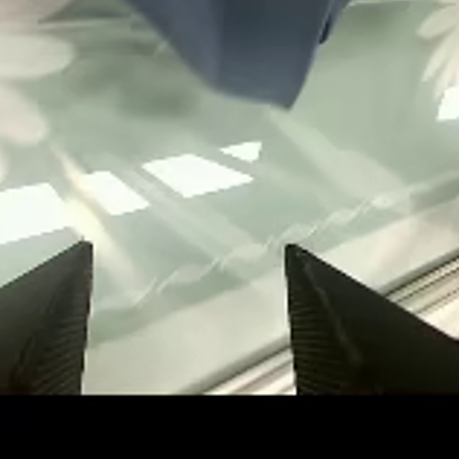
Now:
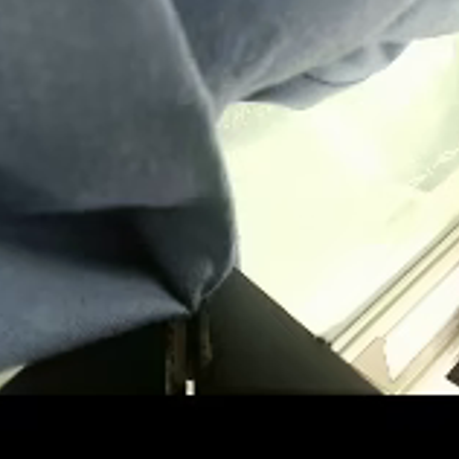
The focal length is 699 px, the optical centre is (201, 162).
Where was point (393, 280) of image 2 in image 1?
[423, 270]
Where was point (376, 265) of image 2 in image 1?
[413, 243]
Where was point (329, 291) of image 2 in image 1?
[375, 245]
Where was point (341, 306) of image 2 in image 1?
[380, 268]
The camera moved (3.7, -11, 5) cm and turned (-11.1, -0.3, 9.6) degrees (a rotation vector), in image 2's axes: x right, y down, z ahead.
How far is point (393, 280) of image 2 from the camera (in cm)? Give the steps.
In image 1: (423, 270)
Lens distortion: small
Corrected for the turn = (423, 270) rotated by (11.1, 0.3, -9.6) degrees = (429, 96)
Parallax in y = 96 − 280 = -184 px
Pixels from centre = 96 − 162 = -66 px
Depth = (focal length × move down − pixels from centre × move ahead) ÷ parallax = (699 × (-11) − (-66) × 5) ÷ (-184) = (-7689 − (-330)) ÷ (-184) = -7359 ÷ (-184) = 40.0 cm
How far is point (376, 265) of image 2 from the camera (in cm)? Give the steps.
In image 1: (413, 243)
Lens distortion: small
Corrected for the turn = (413, 243) rotated by (11.1, 0.3, -9.6) degrees = (416, 71)
Parallax in y = 71 − 265 = -194 px
Pixels from centre = 71 − 162 = -91 px
Depth = (focal length × move down − pixels from centre × move ahead) ÷ parallax = (699 × (-11) − (-91) × 5) ÷ (-194) = (-7689 − (-455)) ÷ (-194) = -7234 ÷ (-194) = 37.3 cm
